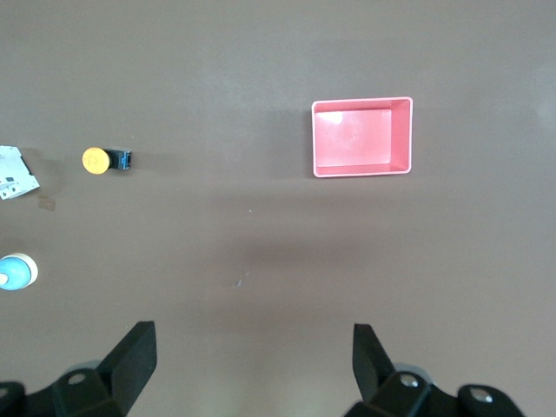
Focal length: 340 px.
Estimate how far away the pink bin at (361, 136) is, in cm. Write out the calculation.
Actual size ≈ 15.3 cm
Edges: (312, 138), (411, 135)
Apparent size = √((411 − 312)² + (138 − 135)²) = 99 px
Depth = focal length × actual size / apparent size = 340 × 15.3 / 99 = 52.5 cm
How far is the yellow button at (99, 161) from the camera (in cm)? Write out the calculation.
Actual size ≈ 4.1 cm
Edges: (82, 161), (109, 161)
Apparent size = 109 − 82 = 27 px
Depth = focal length × actual size / apparent size = 340 × 4.1 / 27 = 51.6 cm
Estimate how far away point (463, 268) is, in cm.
59.7
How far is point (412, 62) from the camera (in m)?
0.531
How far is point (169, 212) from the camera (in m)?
0.581
